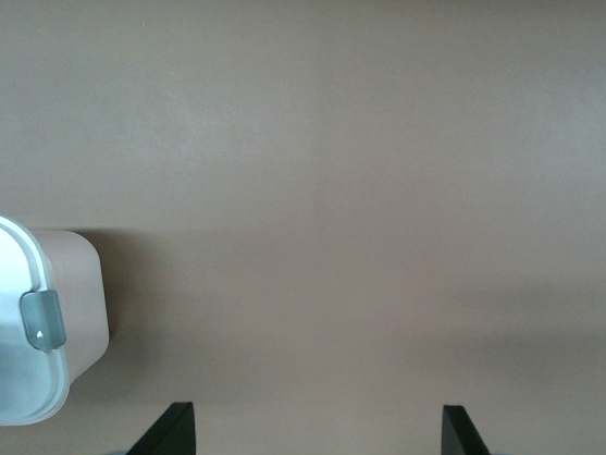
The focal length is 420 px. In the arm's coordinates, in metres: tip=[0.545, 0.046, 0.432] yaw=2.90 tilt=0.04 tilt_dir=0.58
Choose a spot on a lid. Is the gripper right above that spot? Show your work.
Lid: at (35, 381)
Spot straight below the gripper: (349, 259)
Offset right in the image ≈ -0.337 m
Offset up in the image ≈ -0.108 m
Image right, in the arm's axes = (cos(yaw), sin(yaw)) = (cos(2.90), sin(2.90)) = (-0.971, 0.239)
Image up, in the arm's axes = (-sin(yaw), cos(yaw)) = (-0.239, -0.971)
Move = offset right * image right + offset up * image up = -0.337 * (-0.971, 0.239) + (-0.108) * (-0.239, -0.971) = (0.353, 0.024) m
Target = tip + move = (0.545, 0.046) + (0.353, 0.024) = (0.898, 0.070) m
Length of the move = sqrt(0.353^2 + 0.024^2) = 0.354 m
Lined up (within 0.02 m)? 0.354 >= 0.02, so no
